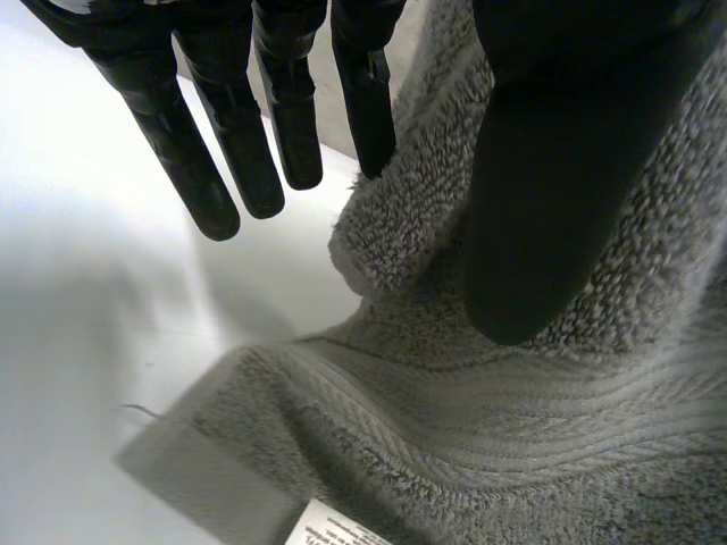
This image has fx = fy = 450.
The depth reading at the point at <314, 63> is 0.669 metres.
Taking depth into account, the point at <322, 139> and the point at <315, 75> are 0.104 metres apart.
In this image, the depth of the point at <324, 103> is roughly 0.715 metres.
